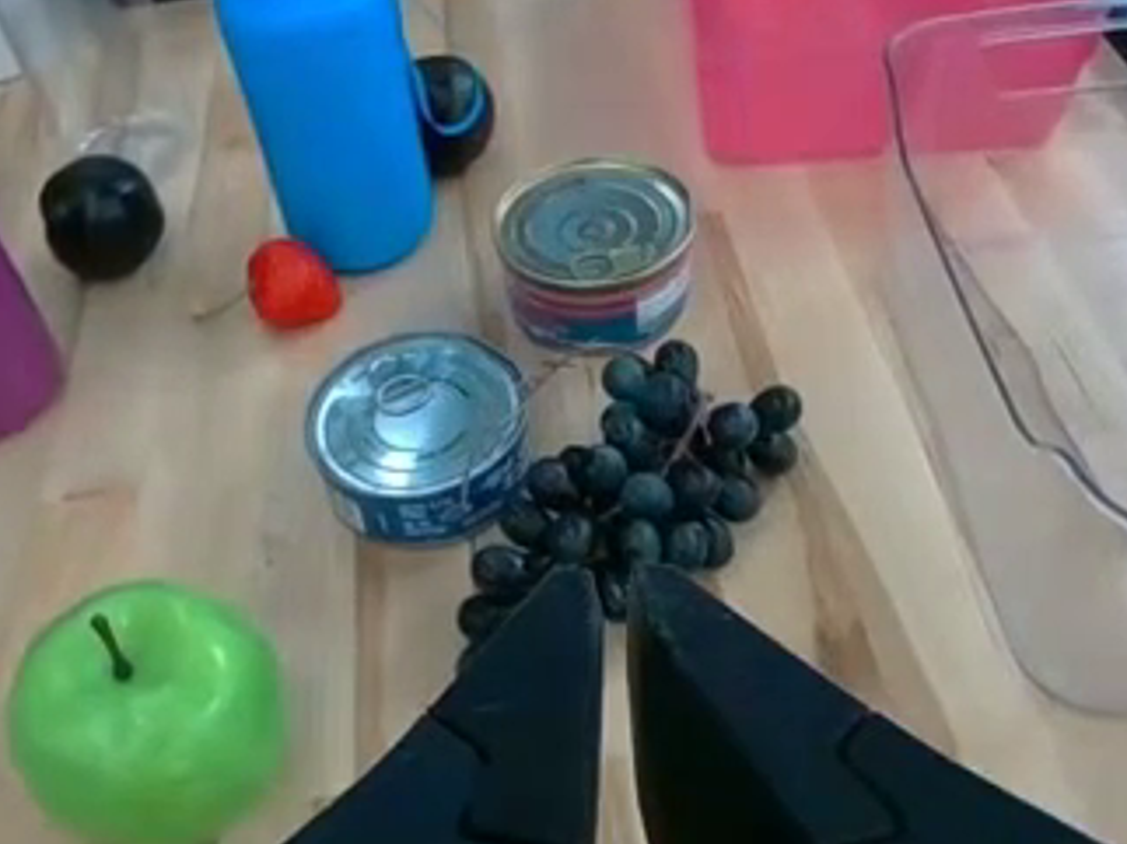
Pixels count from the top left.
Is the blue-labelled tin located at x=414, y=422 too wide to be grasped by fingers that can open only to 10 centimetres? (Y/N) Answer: N
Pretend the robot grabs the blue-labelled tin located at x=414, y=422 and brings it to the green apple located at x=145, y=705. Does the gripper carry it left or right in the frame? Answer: left
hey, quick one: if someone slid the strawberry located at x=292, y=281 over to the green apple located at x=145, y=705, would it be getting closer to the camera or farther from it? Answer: closer
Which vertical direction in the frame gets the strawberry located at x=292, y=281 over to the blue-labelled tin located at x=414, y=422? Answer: down
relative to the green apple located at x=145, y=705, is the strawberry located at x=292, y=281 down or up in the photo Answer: up
